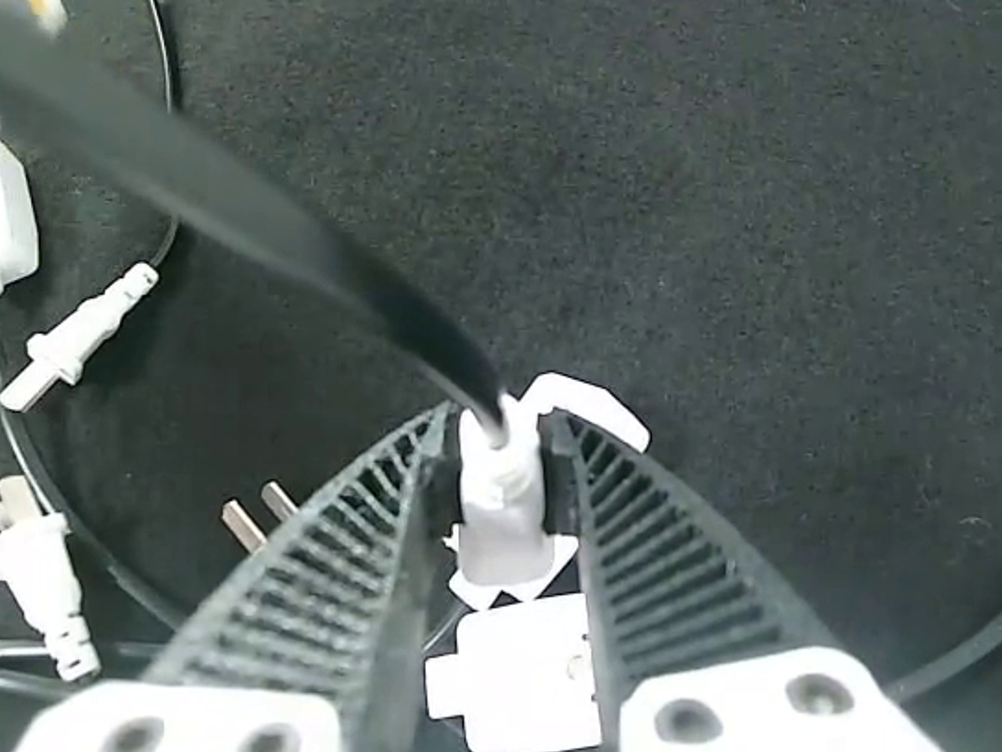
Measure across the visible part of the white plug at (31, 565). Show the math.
True size ≈ 5.1 cm
Endpoints: (11, 476), (57, 672)
Size in pixels = √((57 − 11)² + (672 − 476)²) = 201 px
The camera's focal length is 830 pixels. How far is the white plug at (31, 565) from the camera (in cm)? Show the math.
Distance from the camera = focal length × true size / size in pixels = 830 × 5.1 / 201 = 21.1 cm
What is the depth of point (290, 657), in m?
0.083
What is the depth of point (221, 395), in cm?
23.3
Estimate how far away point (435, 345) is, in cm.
8.8
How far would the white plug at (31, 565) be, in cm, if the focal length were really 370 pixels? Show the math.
Distance from the camera = focal length × true size / size in pixels = 370 × 5.1 / 201 = 9.4 cm
